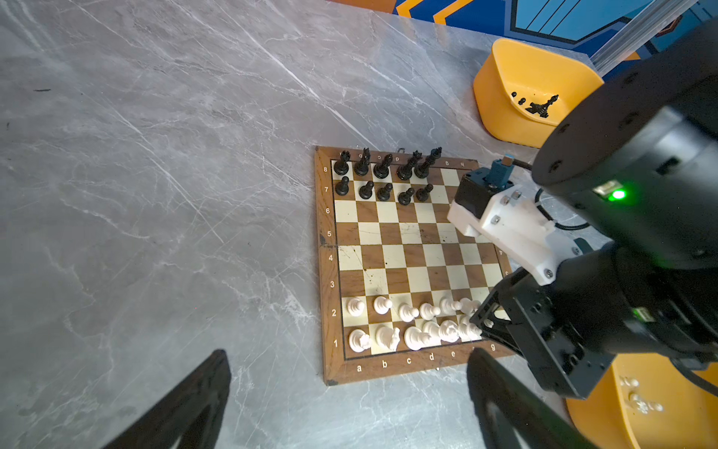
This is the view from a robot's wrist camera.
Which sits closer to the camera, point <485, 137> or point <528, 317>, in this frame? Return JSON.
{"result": "point <528, 317>"}
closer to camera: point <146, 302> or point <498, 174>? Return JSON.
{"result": "point <498, 174>"}
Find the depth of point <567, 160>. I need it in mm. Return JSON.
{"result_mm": 114}
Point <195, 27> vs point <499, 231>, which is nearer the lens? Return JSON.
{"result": "point <499, 231>"}
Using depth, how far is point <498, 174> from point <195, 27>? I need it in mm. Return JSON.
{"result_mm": 425}
